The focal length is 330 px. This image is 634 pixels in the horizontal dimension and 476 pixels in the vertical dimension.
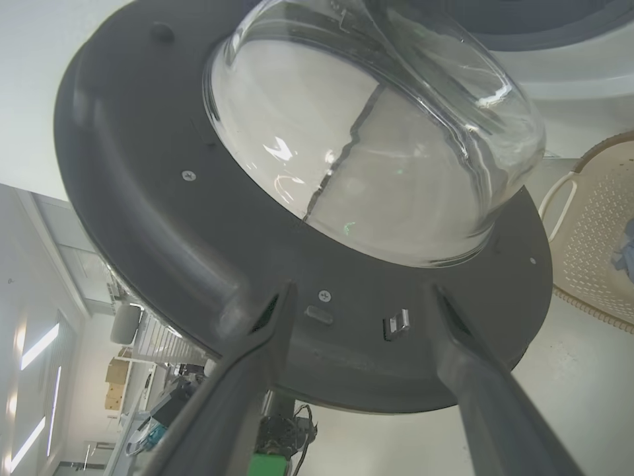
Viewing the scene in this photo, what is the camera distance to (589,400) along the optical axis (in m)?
0.42

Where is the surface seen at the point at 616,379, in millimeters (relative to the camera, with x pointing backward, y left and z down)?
(-394, -410, 196)

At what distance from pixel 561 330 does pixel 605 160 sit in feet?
0.91

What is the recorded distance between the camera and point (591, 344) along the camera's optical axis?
1.432 ft

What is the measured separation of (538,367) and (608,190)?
0.30 m

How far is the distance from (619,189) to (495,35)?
0.866 feet

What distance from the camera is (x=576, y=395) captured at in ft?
1.43

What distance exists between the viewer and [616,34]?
233 mm

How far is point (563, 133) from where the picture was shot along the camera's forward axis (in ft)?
1.31

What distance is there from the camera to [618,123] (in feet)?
1.07

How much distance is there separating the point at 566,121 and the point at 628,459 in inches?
17.15

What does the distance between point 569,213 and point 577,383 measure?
0.842 feet

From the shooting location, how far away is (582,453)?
40.2 cm

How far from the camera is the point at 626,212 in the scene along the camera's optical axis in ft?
1.32

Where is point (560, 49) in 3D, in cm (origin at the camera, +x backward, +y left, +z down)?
(-28.5, -23.5, -18.4)

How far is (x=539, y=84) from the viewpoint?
341 mm

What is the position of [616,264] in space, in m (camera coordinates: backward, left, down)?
(-0.424, -0.437, 0.039)
